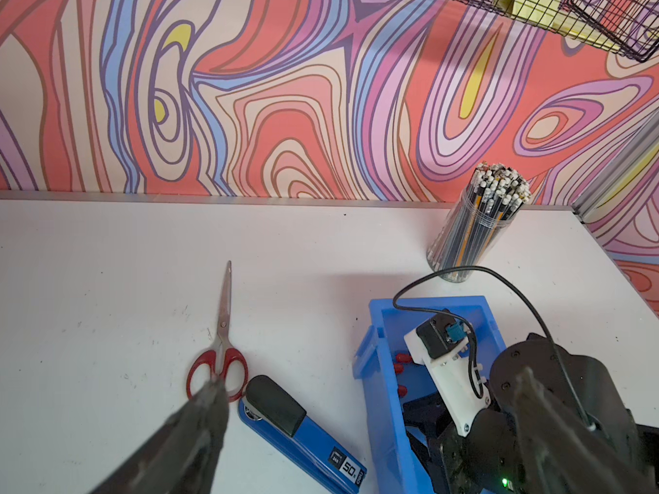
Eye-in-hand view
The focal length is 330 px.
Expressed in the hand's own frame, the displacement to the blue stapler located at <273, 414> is 91 millimeters to the left, 219 millimeters down and 137 millimeters forward.
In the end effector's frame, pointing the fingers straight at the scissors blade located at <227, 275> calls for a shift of 197 millimeters to the left and 195 millimeters down.
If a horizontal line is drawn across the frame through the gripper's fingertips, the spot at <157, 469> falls below it.
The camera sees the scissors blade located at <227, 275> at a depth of 460 millimeters.
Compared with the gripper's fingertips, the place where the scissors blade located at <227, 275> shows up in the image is higher.
